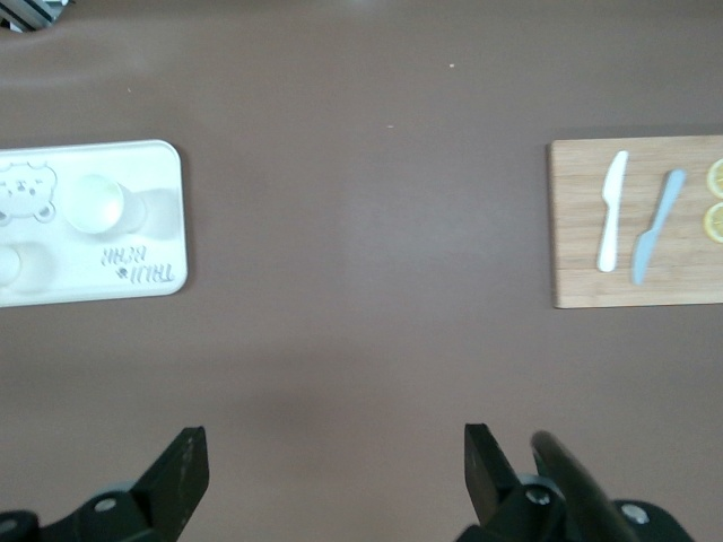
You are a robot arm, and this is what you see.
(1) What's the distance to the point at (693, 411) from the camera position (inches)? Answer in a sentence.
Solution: The estimated depth of the point at (693, 411) from the camera is 24.4 in.
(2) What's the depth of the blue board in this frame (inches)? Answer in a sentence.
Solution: I don't see a blue board.
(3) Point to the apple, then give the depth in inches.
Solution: I can't spot any apple.
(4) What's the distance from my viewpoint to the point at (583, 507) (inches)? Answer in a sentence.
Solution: The distance between the lens and the point at (583, 507) is 3.9 in.
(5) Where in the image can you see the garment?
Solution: I can't spot any garment.
